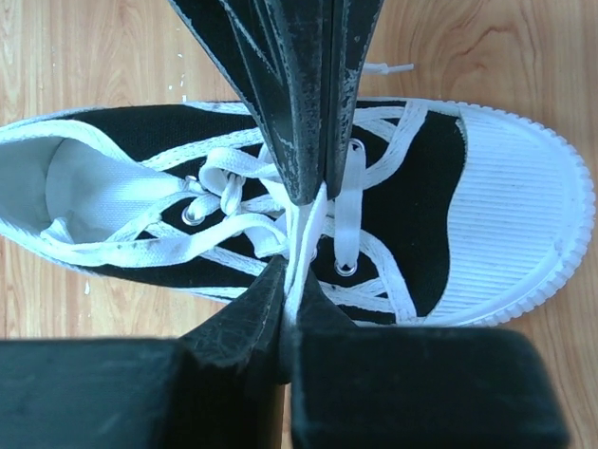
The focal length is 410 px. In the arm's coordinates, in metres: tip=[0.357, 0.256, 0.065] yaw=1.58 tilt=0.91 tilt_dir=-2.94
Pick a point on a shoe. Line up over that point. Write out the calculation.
Shoe: pixel (136, 192)
Where the gripper would land: (323, 256)
Error right in the picture ≈ -0.076 m
Error up in the picture ≈ 0.031 m
Picture right, in the arm's axes = (cos(yaw), sin(yaw)) = (cos(1.58), sin(1.58)) = (-0.009, 1.000)
Picture up, in the arm's axes = (-sin(yaw), cos(yaw)) = (-1.000, -0.009)
Move = error right · picture right + error up · picture up = -0.076 · (-0.009, 1.000) + 0.031 · (-1.000, -0.009) = (-0.030, -0.076) m
Goal = tip + move = (0.357, 0.256) + (-0.030, -0.076) = (0.327, 0.180) m
Distance to move = √((-0.030)² + (-0.076)²) = 0.082 m
Already lined up (within 0.02 m)? 0.082 ≥ 0.02, so no
